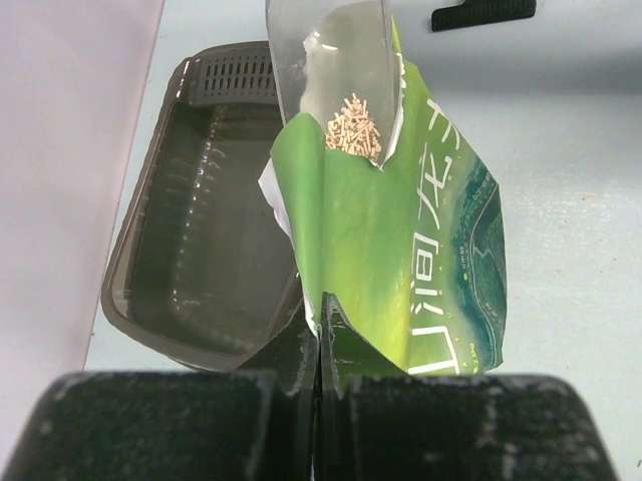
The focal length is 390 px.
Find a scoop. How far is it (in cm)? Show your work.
Pixel: (331, 45)
Edge pixels: (276, 83), (398, 83)
Span in pixels = 398 - 276 = 122 px
True span ~ 5.8 cm
Depth = focal length * true span / span in pixels = 390 * 5.8 / 122 = 18.5 cm
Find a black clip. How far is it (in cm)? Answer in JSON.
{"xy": [448, 20], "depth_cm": 41.6}
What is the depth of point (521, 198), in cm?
37.1
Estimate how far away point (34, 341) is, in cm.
50.5
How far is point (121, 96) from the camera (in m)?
0.570
